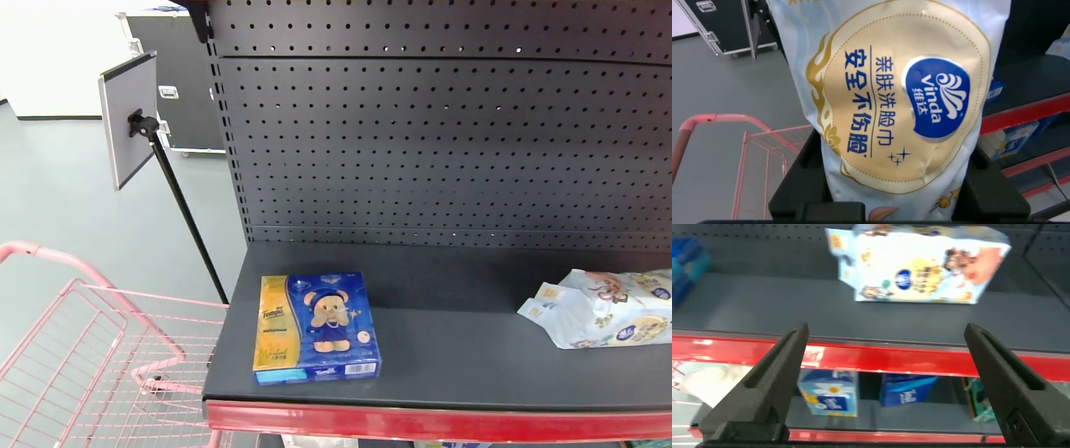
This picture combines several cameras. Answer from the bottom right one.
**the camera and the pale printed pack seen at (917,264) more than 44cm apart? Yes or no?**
no

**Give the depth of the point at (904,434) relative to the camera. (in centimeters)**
Close to 59.4cm.

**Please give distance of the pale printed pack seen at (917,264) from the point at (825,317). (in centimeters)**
Somewhere around 15.6cm.

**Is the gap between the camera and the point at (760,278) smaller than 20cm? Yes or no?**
no

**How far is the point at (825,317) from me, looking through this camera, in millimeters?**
The camera is 313mm from the point at (825,317).

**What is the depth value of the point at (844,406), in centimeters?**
Close to 56.4cm.

